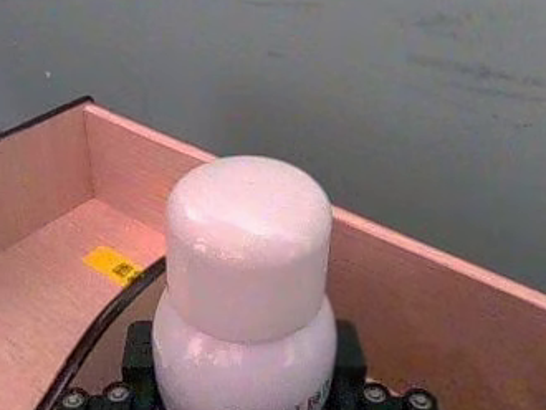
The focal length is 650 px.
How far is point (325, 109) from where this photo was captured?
1.121 feet

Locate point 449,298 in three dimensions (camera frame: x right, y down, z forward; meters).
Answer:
(0.058, 0.031, 0.227)

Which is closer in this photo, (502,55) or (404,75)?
(502,55)

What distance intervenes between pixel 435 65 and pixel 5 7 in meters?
0.332

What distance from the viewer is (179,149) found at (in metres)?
0.276

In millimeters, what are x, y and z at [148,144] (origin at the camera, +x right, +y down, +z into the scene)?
(-56, -27, 287)

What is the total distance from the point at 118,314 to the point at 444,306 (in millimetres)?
108

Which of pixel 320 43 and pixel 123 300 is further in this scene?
pixel 320 43

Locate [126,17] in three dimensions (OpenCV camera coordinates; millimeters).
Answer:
(-92, -117, 393)

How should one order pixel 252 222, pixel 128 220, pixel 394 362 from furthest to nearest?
pixel 128 220 > pixel 394 362 > pixel 252 222

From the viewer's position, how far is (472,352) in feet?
0.760

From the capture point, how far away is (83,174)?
1.056 ft

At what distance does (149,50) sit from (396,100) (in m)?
0.164

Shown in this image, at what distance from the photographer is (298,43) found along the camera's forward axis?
33.1 cm

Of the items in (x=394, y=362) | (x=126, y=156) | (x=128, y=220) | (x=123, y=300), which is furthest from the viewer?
(x=128, y=220)

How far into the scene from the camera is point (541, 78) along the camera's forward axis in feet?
0.892

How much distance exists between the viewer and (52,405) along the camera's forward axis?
0.651 feet

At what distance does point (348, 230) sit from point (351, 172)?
11.7 cm

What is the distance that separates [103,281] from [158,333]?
0.150 meters

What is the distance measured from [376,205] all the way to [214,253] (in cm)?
24.1

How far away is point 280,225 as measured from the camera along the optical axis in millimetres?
123

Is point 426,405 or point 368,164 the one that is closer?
point 426,405

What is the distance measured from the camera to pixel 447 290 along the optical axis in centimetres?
22.6
